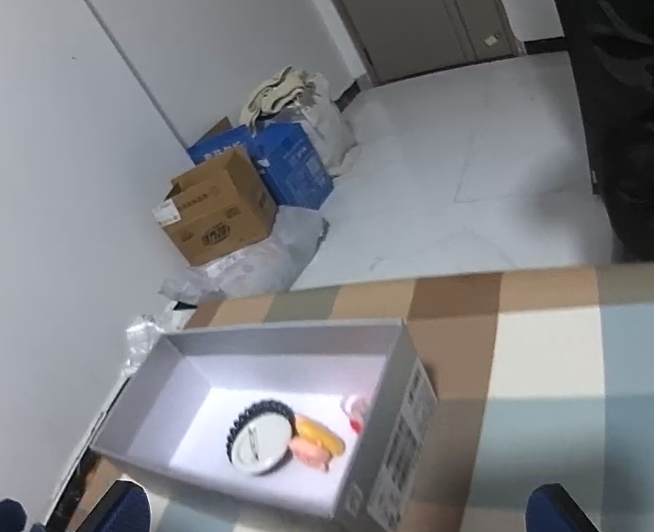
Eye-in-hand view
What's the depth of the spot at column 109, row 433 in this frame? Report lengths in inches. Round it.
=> 10
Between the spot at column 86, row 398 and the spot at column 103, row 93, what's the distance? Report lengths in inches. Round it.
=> 33
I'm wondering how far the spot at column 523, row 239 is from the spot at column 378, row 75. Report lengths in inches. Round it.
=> 71
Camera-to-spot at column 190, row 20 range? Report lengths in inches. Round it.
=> 56
